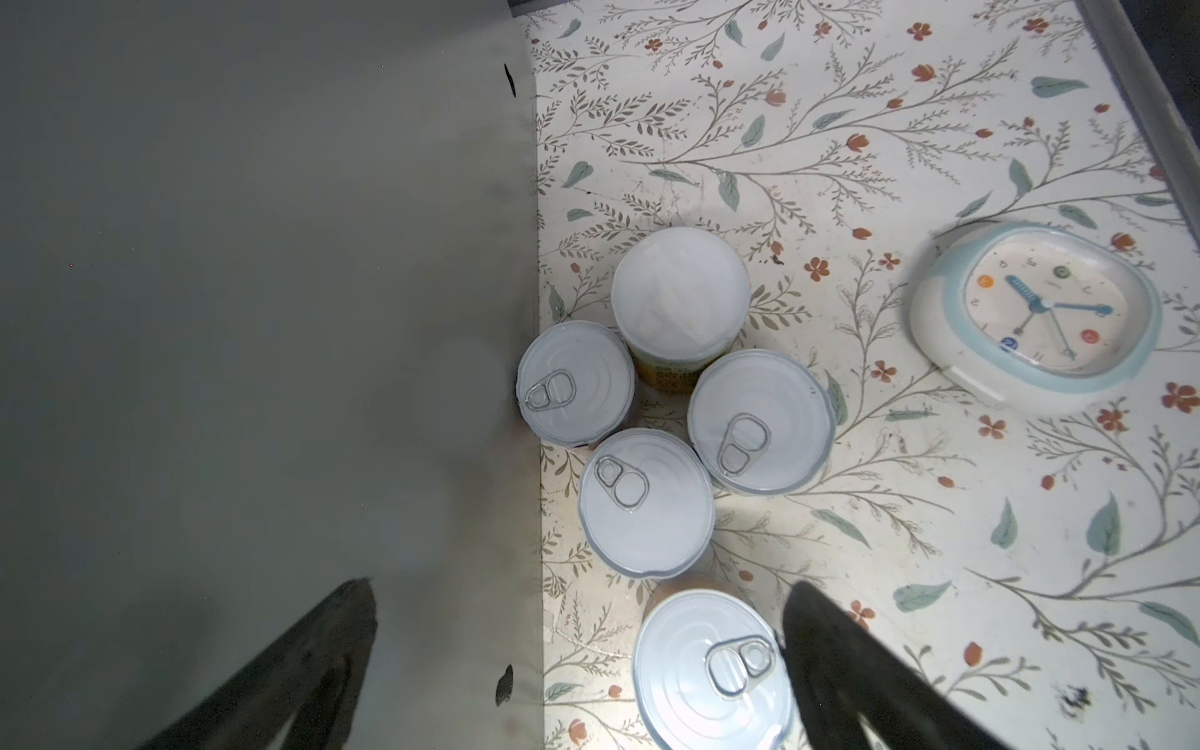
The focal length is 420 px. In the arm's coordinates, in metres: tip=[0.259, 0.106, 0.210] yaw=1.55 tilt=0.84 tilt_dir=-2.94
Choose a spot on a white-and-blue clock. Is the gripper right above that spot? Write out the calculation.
White-and-blue clock: at (1039, 317)
Going straight down, the gripper lands at: (636, 559)
Error right in the image ≈ 0.232 m
Error up in the image ≈ 0.119 m
Image right, in the arm's axes = (cos(yaw), sin(yaw)) = (cos(1.55), sin(1.55)) = (0.021, 1.000)
Image up, in the arm's axes = (-sin(yaw), cos(yaw)) = (-1.000, 0.021)
Move = error right × image right + error up × image up = 0.232 × (0.021, 1.000) + 0.119 × (-1.000, 0.021) = (-0.114, 0.234) m
New position = tip + move = (0.259, 0.106) + (-0.114, 0.234) = (0.145, 0.340) m
Length of the move = √((-0.114)² + 0.234²) = 0.260 m
Lined up (within 0.02 m)? 0.260 ≥ 0.02, so no
